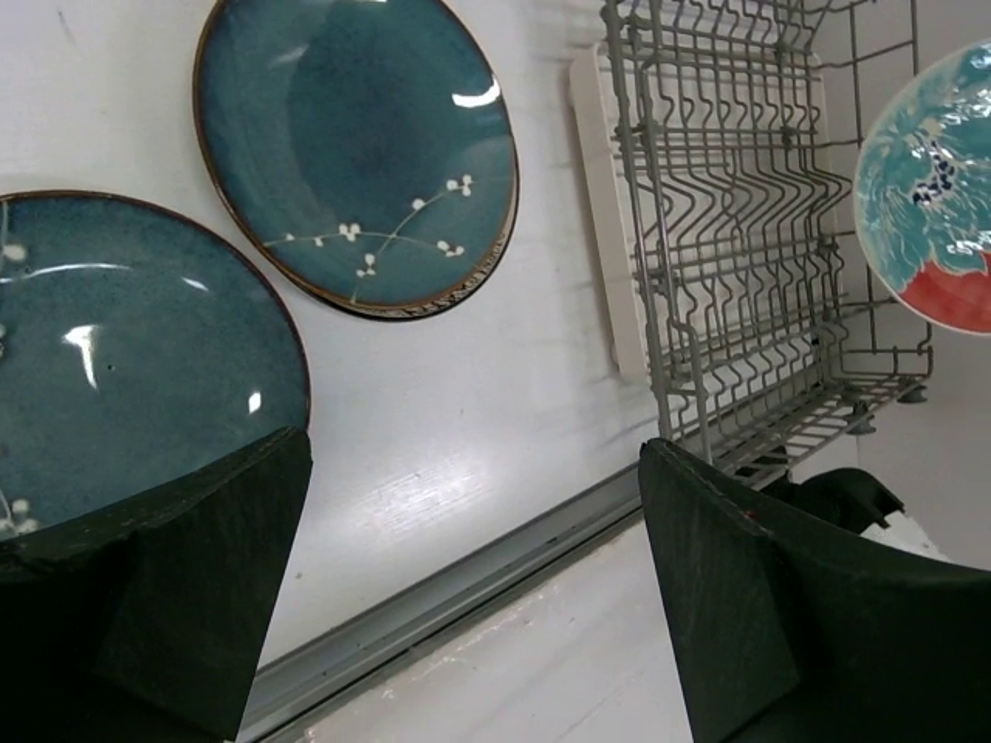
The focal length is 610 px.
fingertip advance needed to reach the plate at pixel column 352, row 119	11 inches.
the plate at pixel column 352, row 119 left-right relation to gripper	Left.
